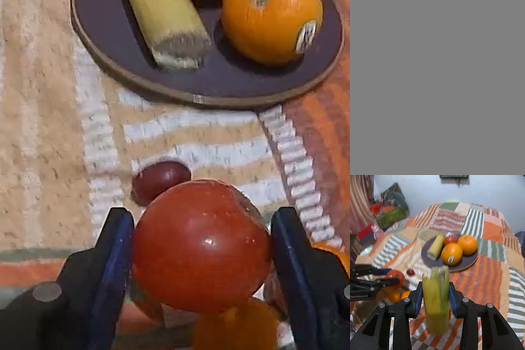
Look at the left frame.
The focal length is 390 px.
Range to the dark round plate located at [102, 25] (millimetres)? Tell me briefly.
227 mm from the camera.

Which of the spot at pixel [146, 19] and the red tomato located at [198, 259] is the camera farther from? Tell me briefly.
The spot at pixel [146, 19], by depth.

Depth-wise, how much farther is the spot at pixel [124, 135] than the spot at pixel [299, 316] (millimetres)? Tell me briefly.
Looks like 119 mm.

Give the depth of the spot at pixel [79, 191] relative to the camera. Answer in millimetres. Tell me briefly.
The spot at pixel [79, 191] sits about 189 mm away.

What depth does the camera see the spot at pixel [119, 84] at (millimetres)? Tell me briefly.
217 mm, roughly.

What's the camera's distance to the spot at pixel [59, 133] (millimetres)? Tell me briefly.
It's 200 mm away.

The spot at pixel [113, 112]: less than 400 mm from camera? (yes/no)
Yes

